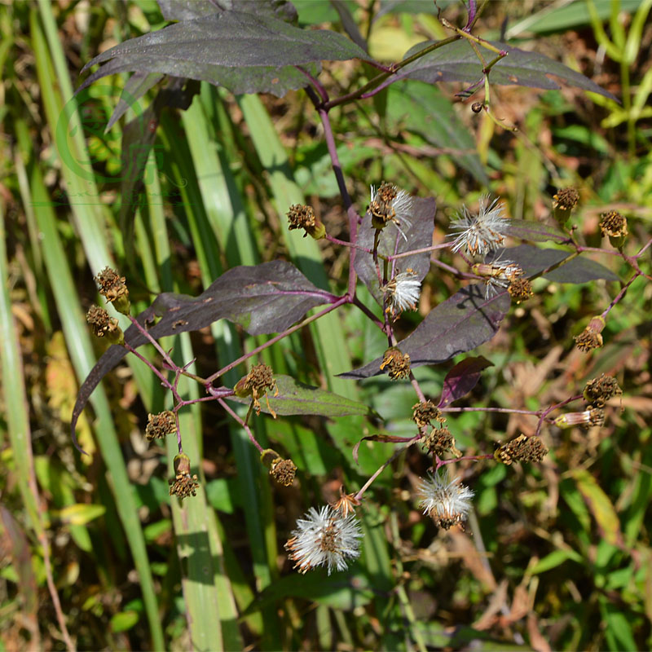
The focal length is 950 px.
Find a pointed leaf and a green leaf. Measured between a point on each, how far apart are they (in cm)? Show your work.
Pointed leaf: at (231, 52), depth ≈ 18.4 cm
Green leaf: at (306, 401), depth ≈ 19.8 cm
Difference in the image plane ≈ 7.0 cm
Depth difference = 19.8 - 18.4 = 1.4 cm
Total distance = sqrt(difference in the image plane^2 + depth difference^2) = sqrt(7.0^2 + 1.4^2) = 7.1 cm
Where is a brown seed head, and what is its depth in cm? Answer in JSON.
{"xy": [522, 451], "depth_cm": 18.7}
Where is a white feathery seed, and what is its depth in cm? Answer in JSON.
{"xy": [324, 540], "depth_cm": 18.9}
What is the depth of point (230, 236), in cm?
28.2
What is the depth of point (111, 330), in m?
0.195
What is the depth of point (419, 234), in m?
0.208
